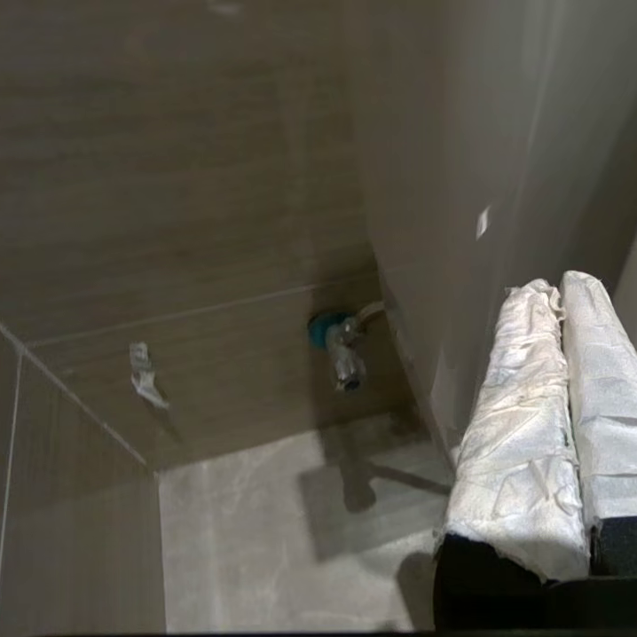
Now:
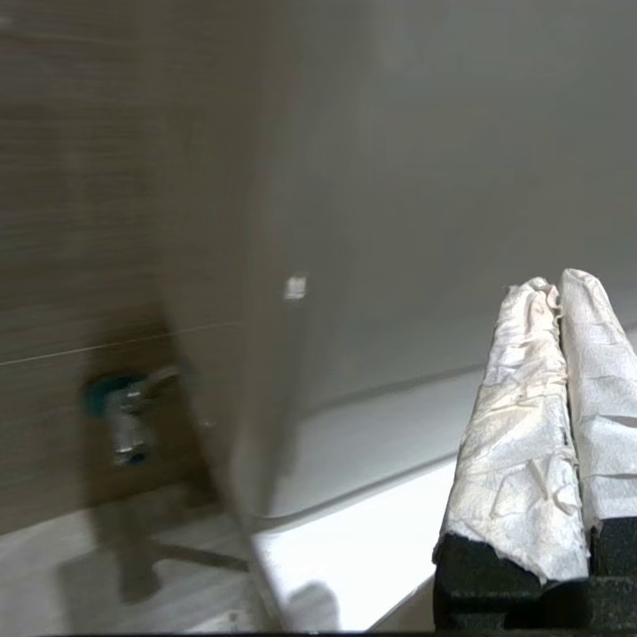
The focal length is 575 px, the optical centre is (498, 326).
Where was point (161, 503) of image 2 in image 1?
[372, 429]
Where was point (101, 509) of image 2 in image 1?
[327, 431]
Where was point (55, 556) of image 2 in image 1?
[296, 466]
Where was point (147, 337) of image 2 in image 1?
[357, 275]
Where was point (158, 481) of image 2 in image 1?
[369, 409]
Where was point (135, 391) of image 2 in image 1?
[348, 326]
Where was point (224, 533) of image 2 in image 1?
[424, 459]
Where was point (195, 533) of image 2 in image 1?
[401, 457]
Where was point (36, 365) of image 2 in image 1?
[274, 301]
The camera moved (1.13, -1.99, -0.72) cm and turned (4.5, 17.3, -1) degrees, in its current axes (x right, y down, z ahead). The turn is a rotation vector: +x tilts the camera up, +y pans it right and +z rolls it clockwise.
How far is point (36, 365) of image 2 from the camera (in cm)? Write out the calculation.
In image 1: (274, 301)
Lens distortion: small
Corrected for the turn = (274, 301) rotated by (-4.5, -17.3, 1) degrees = (40, 340)
Disparity in y = 340 - 365 = -25 px
Pixels from centre = 340 - 326 = 14 px
Depth = (focal length × move down - pixels from centre × move ahead) / disparity = (575 × (-1.99) - 14 × (-0.72)) / (-25) = (-1144.25 - (-10.08)) / (-25) = -1134.17 / (-25) = 45.4 cm
